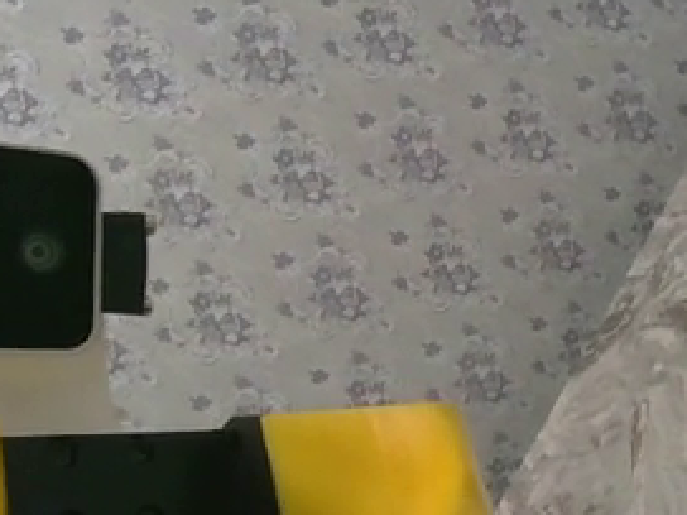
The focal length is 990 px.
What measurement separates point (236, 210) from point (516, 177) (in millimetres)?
211

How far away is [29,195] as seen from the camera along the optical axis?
0.20 metres

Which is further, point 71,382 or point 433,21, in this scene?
point 433,21

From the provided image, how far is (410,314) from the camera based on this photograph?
730 millimetres

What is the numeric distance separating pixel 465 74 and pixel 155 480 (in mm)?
575

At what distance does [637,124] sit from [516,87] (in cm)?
10.5

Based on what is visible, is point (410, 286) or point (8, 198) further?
point (410, 286)

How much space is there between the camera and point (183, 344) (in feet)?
2.28

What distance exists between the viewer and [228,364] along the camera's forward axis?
2.307 feet

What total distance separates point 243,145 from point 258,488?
0.52 meters

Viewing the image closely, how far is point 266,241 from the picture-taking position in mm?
706

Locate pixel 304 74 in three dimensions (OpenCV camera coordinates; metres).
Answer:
(-0.026, -0.127, 0.707)

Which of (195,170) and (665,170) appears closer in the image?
(195,170)

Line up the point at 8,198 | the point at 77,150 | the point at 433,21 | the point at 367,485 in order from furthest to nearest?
the point at 433,21 > the point at 77,150 > the point at 8,198 > the point at 367,485

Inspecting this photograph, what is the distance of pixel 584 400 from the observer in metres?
0.65

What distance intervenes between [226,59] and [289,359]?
0.21 metres

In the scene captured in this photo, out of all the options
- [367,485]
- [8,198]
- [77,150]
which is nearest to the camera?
[367,485]

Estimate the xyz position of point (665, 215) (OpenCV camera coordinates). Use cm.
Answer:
(22.8, -3.0, 68.6)

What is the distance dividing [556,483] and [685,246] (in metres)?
0.18

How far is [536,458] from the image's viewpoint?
66.3 cm

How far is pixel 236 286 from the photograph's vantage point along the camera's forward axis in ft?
2.30

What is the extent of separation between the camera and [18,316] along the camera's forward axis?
201 millimetres

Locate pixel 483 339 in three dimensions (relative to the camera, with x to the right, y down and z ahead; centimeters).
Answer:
(10.7, 6.3, 74.3)
